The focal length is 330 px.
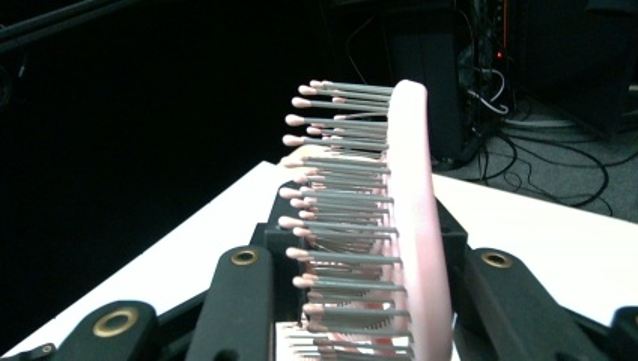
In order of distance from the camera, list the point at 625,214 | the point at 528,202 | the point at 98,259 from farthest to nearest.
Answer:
the point at 625,214 > the point at 98,259 > the point at 528,202

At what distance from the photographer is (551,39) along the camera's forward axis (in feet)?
4.39

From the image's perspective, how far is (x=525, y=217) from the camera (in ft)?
1.16

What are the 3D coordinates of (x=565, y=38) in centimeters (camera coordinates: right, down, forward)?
(97.0, -55.9, 127.7)

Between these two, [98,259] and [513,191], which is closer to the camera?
[98,259]

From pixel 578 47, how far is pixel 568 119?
328mm

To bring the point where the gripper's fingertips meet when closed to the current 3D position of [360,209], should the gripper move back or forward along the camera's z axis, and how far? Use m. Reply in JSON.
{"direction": "back", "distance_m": 0.036}

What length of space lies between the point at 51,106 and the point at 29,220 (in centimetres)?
28.2

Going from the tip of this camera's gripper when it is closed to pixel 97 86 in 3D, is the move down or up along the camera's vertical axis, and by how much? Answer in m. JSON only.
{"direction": "up", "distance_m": 0.241}

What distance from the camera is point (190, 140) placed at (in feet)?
3.29

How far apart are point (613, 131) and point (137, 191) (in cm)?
168.3

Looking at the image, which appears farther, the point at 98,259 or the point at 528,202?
the point at 98,259

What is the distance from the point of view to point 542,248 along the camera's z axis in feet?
1.05

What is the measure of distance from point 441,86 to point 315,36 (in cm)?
50.8

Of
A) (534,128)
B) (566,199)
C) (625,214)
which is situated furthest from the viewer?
(534,128)

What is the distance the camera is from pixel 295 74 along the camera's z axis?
1.21 m

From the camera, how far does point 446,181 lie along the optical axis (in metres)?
0.43

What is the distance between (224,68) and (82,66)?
14.75 inches

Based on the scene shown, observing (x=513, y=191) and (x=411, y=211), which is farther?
(x=513, y=191)

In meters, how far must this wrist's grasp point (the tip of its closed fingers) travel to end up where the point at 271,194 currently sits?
0.39

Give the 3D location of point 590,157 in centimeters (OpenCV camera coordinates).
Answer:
(107.1, -9.1, 127.7)

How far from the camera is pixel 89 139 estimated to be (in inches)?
32.60

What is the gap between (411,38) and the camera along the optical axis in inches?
45.44

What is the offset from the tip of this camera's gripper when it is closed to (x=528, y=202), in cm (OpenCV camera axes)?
(22.9, 1.8, 25.4)

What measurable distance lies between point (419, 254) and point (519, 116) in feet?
5.80

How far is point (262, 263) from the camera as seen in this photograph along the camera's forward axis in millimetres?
69

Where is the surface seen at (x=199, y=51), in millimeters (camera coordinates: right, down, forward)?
(-349, -377, 956)
